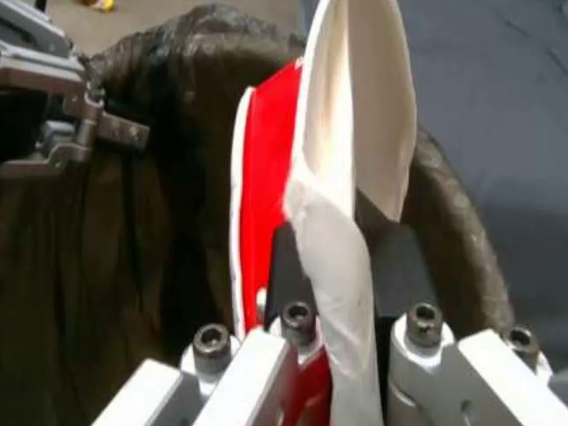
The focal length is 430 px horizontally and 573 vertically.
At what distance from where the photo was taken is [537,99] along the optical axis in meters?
0.55

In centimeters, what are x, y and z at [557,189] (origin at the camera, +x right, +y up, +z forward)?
(29.3, 1.8, 44.2)

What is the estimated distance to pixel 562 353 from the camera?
534mm

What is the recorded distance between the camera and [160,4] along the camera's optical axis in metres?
1.41

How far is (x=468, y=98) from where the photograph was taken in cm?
53.7

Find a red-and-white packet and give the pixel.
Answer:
[332, 190]

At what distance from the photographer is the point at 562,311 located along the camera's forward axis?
1.631 ft

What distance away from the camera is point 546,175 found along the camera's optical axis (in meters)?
0.45

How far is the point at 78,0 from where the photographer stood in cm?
135.5

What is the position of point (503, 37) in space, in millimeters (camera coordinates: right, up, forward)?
(358, 215, 679)

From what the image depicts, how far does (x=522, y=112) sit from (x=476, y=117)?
0.237 feet

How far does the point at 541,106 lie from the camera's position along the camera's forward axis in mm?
543

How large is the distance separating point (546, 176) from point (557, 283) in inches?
3.94

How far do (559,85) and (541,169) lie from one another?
0.657ft

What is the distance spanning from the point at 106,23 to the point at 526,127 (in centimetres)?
117.8
